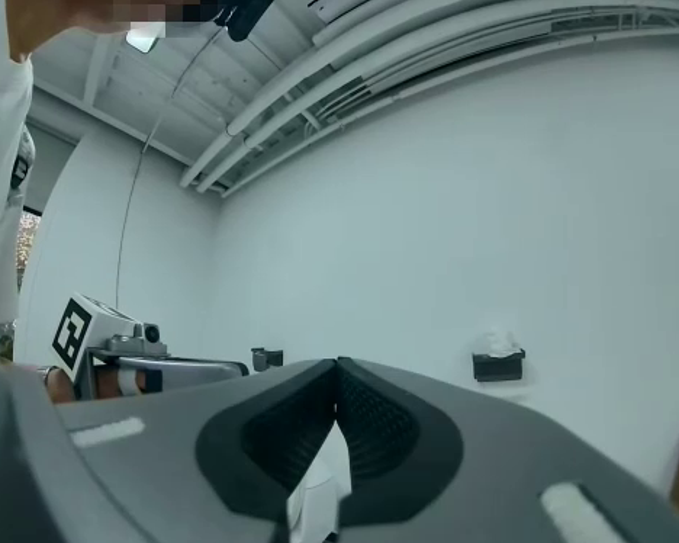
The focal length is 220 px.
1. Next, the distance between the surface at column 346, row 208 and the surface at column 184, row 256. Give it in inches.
65.0 in.
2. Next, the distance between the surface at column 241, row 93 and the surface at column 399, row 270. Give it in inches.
70.5 in.
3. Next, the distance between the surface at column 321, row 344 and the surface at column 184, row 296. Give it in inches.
59.0 in.
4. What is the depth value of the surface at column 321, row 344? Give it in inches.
43.2 in.
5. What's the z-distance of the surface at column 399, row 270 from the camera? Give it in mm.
952 mm.
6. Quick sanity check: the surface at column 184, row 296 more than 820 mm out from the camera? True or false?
True.
